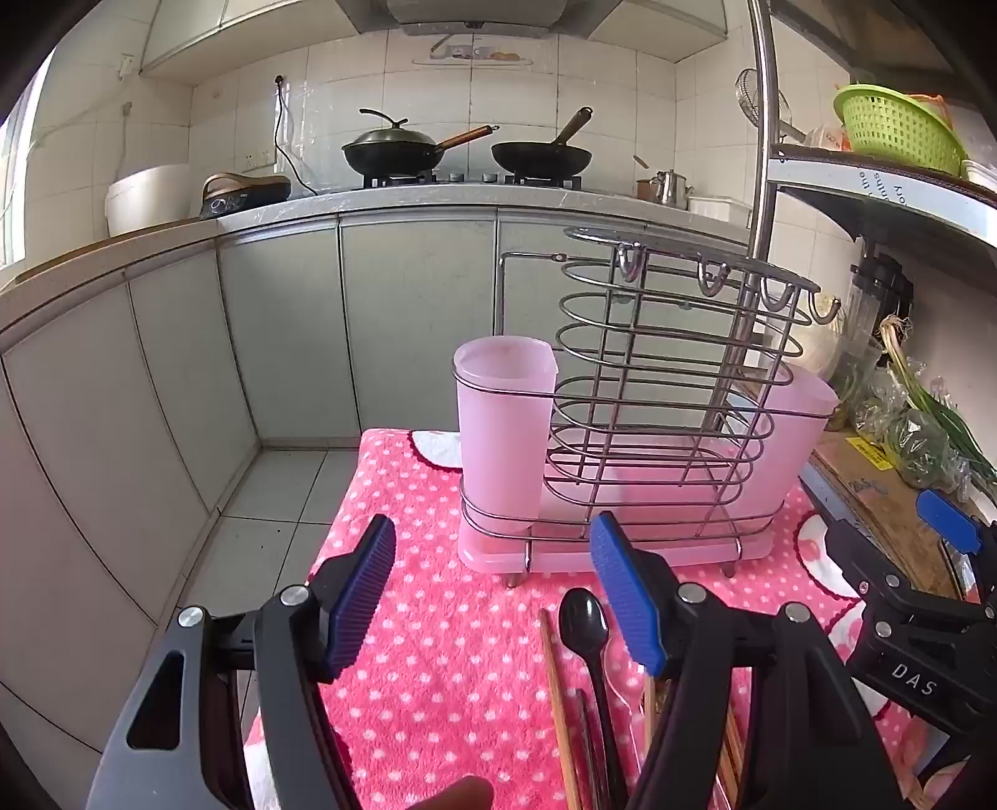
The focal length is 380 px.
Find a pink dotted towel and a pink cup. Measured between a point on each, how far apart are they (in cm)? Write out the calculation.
Pink dotted towel: pixel (441, 698), depth ≈ 19.2 cm
Pink cup: pixel (503, 428), depth ≈ 21.4 cm
Offset in the image plane ≈ 17.2 cm
Depth offset = 21.4 - 19.2 = 2.2 cm
Straight-line distance = sqrt(offset in the image plane^2 + depth offset^2) = sqrt(17.2^2 + 2.2^2) = 17.3 cm
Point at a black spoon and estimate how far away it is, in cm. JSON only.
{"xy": [583, 625], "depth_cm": 23.2}
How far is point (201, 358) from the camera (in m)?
0.776
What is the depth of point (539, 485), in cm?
25.1
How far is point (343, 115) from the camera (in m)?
1.024
